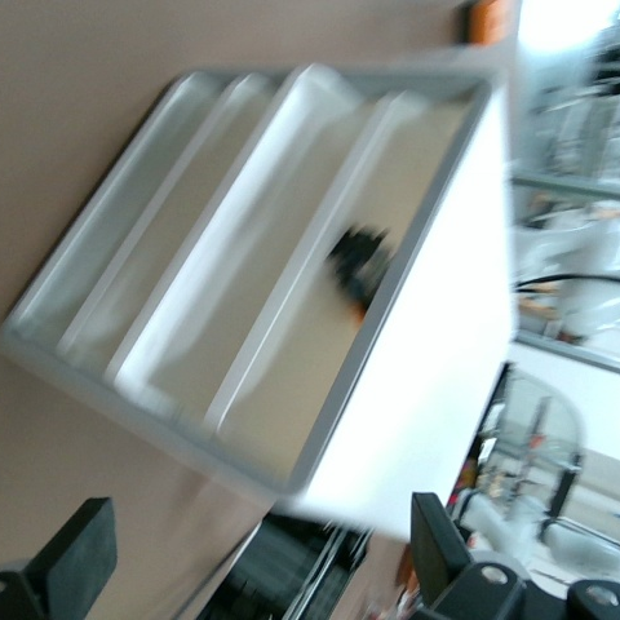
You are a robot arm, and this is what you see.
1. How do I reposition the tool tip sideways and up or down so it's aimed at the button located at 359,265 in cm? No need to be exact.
5 right; 8 up
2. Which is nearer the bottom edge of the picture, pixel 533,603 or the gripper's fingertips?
pixel 533,603
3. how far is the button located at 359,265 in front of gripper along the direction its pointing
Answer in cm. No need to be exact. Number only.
17
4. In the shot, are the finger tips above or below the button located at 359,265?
below
